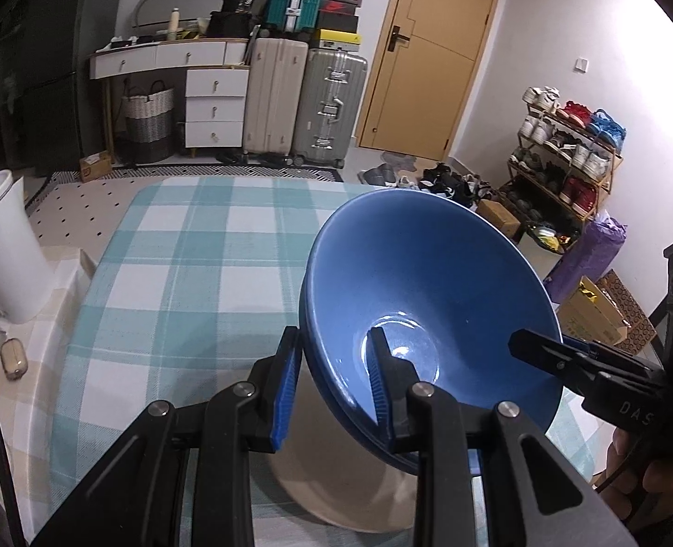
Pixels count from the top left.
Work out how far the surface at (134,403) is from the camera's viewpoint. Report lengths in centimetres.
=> 20.1 centimetres
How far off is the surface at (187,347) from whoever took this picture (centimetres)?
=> 26.4 centimetres
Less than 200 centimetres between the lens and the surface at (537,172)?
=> yes
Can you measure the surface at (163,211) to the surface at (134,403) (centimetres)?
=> 32.8 centimetres
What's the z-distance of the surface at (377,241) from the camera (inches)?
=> 7.1 inches
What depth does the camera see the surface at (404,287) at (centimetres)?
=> 19.9 centimetres
